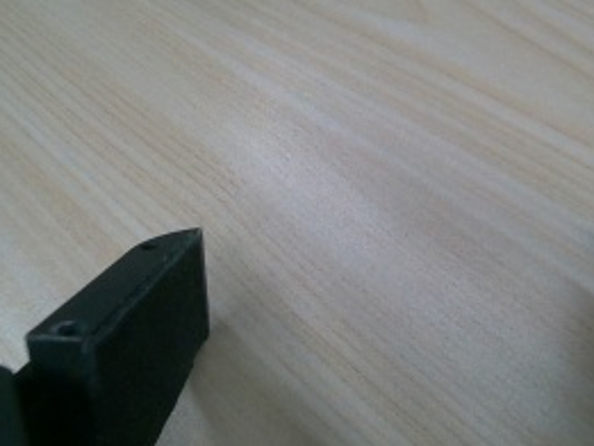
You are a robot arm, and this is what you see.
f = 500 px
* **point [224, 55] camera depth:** 14 cm.
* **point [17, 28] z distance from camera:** 16 cm.
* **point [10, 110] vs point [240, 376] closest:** Point [240, 376].
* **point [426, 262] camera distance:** 11 cm.
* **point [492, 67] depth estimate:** 13 cm.
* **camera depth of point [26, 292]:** 11 cm.
